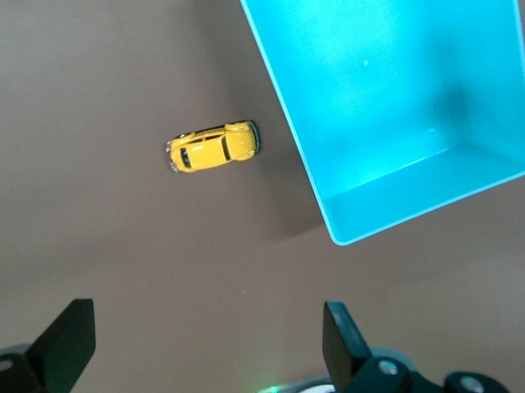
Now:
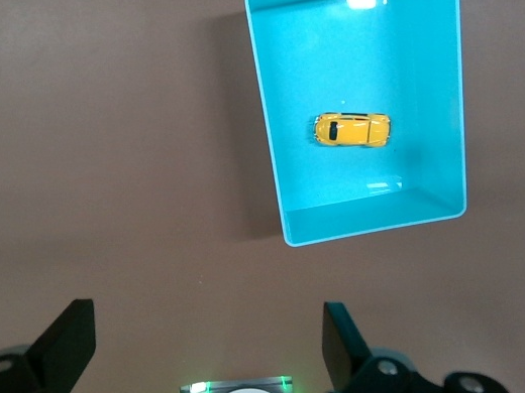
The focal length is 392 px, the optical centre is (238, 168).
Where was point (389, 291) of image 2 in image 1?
[451, 259]
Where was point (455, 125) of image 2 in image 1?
[512, 64]
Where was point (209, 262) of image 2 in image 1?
[249, 270]
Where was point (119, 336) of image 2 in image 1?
[170, 361]
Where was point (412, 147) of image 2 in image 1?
[455, 96]
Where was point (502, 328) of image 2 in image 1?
out of view
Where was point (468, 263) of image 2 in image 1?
out of view
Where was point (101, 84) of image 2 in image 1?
[83, 103]
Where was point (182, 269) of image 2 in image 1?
[221, 283]
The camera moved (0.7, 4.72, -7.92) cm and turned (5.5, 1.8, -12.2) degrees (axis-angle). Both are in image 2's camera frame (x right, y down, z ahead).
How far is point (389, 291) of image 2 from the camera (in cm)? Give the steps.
In image 1: (451, 259)
Lens distortion: small
Corrected for the turn = (451, 259) rotated by (-5.5, -1.8, 12.2) degrees = (414, 341)
Shift in y = 341 - 291 = 50 px
Pixels from centre = 341 - 168 = 173 px
Depth = (focal length * move down - pixels from centre * move ahead) / shift = (392 * 4.72 - 173 * (-7.92)) / 50 = (1850.24 - (-1370.16)) / 50 = 3220.4 / 50 = 64.4 cm
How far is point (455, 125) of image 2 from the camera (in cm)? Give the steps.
In image 1: (512, 64)
Lens distortion: small
Corrected for the turn = (512, 64) rotated by (-5.5, -1.8, 12.2) degrees = (502, 161)
Shift in x = 502 - 455 = 47 px
Pixels from centre = 502 - 238 = 264 px
Depth = (focal length * move right - pixels from centre * move ahead) / shift = (392 * 0.7 - 264 * (-7.92)) / 47 = (274.4 - (-2090.88)) / 47 = 2365.28 / 47 = 50.3 cm
